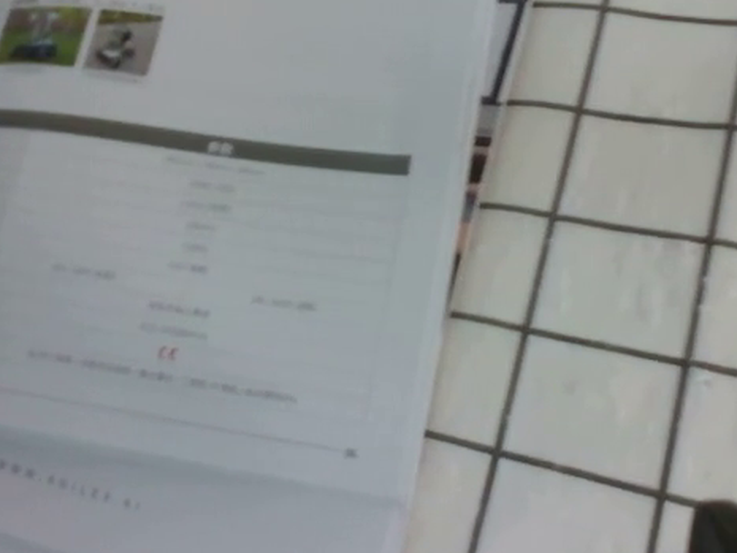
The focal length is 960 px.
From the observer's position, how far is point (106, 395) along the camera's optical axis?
329 mm

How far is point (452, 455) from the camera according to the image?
0.301 m

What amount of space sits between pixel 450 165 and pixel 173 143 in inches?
3.99

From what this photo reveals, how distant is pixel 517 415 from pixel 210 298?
0.113 metres

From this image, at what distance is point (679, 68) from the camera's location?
338mm

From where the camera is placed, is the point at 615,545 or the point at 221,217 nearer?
the point at 615,545

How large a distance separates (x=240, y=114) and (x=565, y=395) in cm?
15.6

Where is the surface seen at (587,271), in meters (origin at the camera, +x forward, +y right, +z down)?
(0.316, 0.072, -0.002)

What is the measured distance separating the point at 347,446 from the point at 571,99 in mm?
146

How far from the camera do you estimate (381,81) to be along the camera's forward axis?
14.07 inches

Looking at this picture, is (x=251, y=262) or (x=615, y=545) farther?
(x=251, y=262)

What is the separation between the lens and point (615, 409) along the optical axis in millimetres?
295

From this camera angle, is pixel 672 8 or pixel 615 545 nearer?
pixel 615 545

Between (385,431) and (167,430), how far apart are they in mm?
74

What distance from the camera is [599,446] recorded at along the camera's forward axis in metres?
0.292

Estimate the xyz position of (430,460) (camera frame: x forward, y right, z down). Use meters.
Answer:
(0.301, 0.020, 0.058)

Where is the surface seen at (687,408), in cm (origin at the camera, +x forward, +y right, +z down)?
(29.0, 9.6, 4.0)

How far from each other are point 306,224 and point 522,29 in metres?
0.107

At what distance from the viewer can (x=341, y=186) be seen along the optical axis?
342mm

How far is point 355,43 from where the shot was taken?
0.366m

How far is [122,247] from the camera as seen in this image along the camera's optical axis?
1.124 ft
